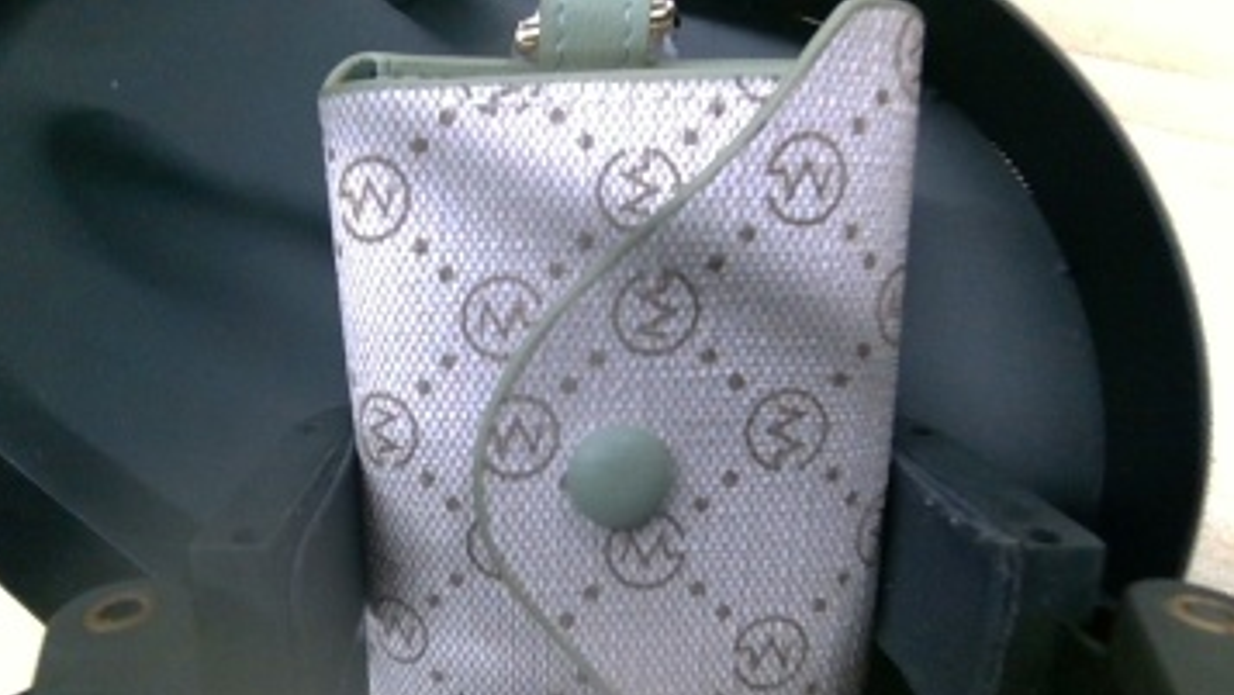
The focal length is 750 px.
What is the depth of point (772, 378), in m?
0.07
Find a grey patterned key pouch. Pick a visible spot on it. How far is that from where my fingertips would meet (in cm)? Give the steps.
Where the fingertips would meet: pixel (597, 454), depth ~ 11.2 cm
Grey patterned key pouch: pixel (617, 212), depth ~ 7.1 cm
Ahead = object depth - fingertip depth = 7.1 - 11.2 = -4.1 cm
Right of the fingertips ~ -0.1 cm
Down from the fingertips ~ -2.5 cm
Straight-line distance = sqrt(ahead**2 + right**2 + down**2) = sqrt((-4.1)**2 + (-0.1)**2 + (-2.5)**2) = 4.8 cm
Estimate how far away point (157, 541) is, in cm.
17.1
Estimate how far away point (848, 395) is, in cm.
7.4
